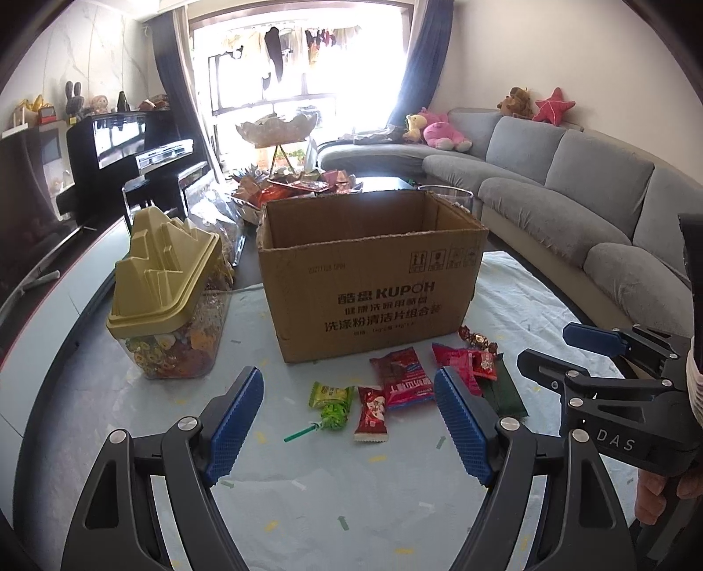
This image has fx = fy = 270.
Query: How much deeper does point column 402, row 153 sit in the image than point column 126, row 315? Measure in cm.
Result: Point column 402, row 153 is more remote from the camera than point column 126, row 315 by 148.9 cm.
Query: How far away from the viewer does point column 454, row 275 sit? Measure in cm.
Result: The camera is separated from point column 454, row 275 by 27.2 cm.
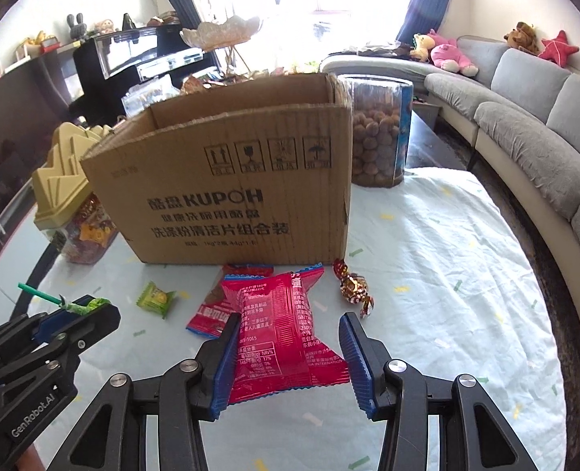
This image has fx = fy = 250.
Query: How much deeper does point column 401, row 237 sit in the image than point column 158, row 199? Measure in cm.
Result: Point column 401, row 237 is more remote from the camera than point column 158, row 199 by 6.4 cm.
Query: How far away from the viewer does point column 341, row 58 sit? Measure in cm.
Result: The camera is separated from point column 341, row 58 by 146.5 cm.
